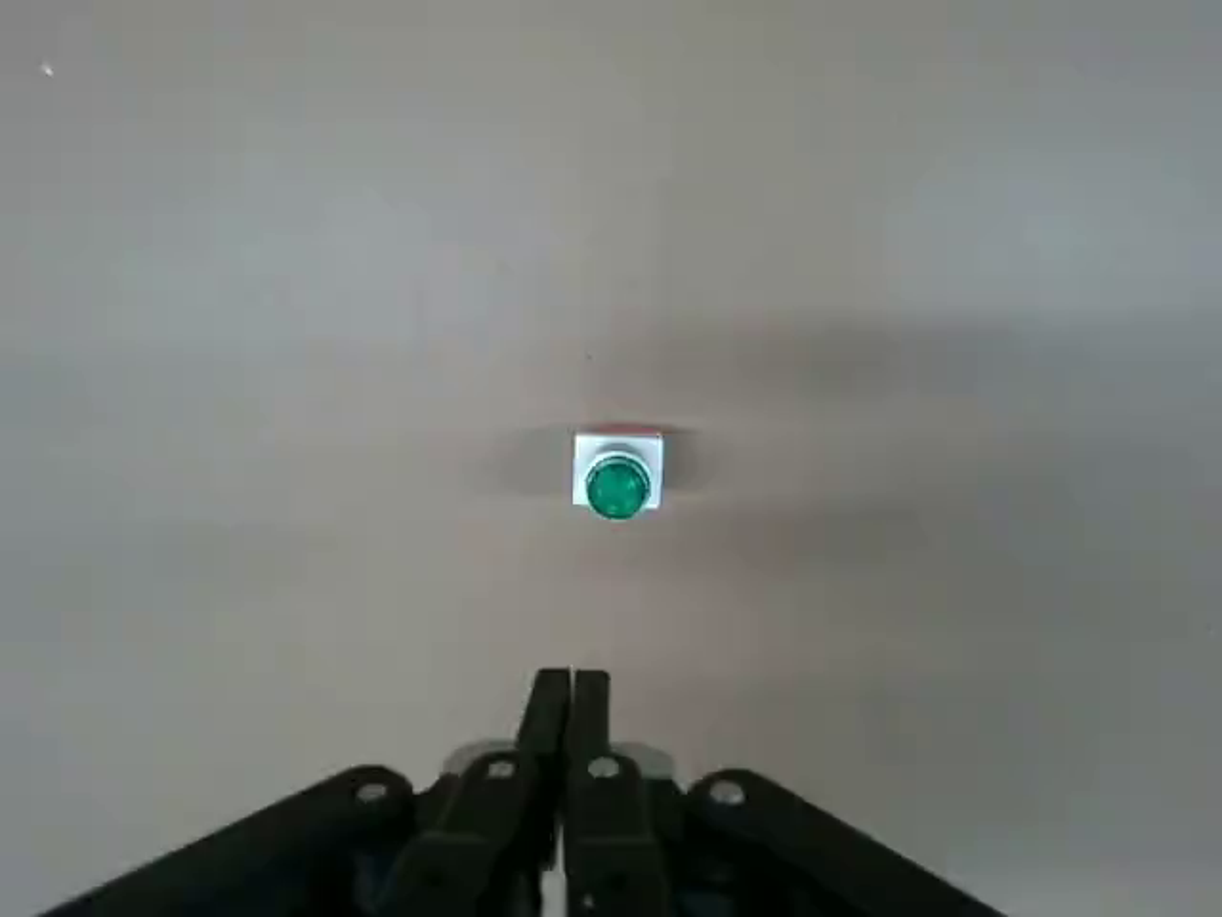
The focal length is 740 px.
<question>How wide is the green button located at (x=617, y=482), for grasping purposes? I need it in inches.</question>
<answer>0.9 in.</answer>
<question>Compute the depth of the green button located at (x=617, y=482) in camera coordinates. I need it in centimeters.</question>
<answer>28.9 cm.</answer>
